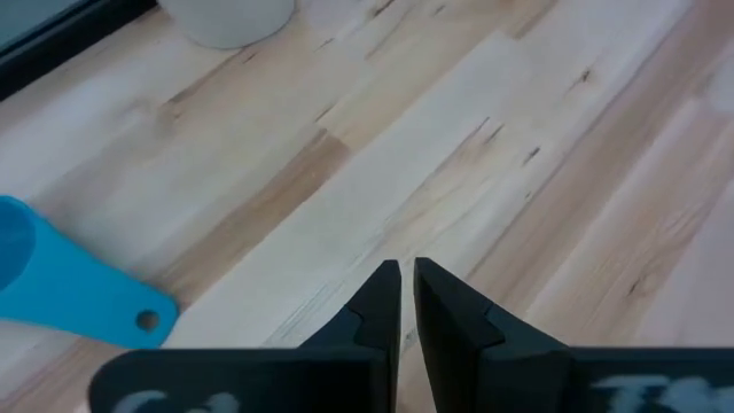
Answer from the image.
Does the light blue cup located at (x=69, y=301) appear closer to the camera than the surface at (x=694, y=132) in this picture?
Yes
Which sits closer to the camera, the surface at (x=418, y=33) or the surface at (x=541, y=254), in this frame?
The surface at (x=541, y=254)
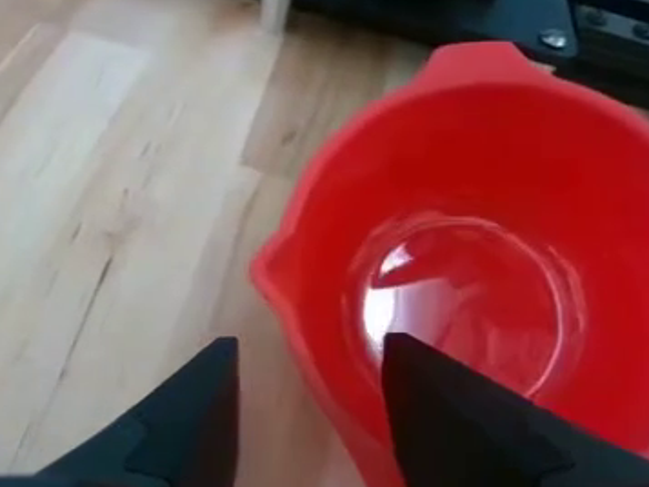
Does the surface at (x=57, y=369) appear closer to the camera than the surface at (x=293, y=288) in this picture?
No
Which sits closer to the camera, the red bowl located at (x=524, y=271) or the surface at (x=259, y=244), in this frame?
The red bowl located at (x=524, y=271)
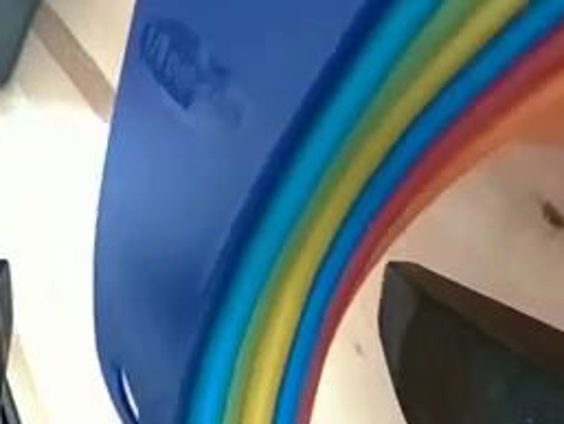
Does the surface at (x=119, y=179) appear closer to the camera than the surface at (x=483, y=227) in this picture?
Yes
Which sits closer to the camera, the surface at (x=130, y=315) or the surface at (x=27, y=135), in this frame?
The surface at (x=130, y=315)
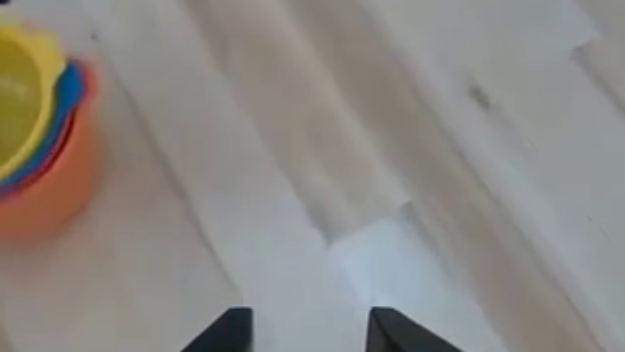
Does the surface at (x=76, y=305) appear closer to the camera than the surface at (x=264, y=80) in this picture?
Yes
